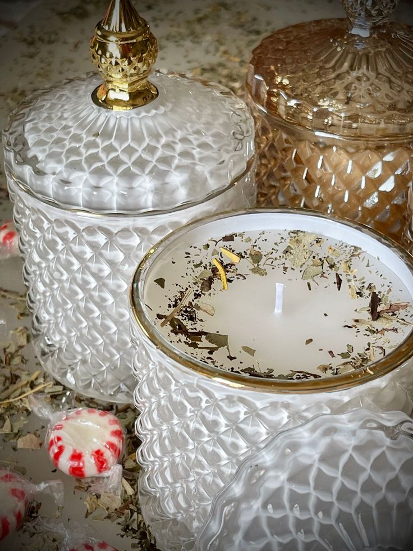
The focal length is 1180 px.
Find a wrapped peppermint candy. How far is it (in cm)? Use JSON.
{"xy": [72, 535], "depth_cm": 36.5}
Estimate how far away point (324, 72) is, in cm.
40.4
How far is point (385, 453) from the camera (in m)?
0.31
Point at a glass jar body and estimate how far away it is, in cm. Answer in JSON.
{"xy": [93, 282], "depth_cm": 38.5}
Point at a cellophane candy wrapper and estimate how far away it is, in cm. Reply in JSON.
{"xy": [85, 444], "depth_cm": 37.8}
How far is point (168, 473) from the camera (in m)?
0.35
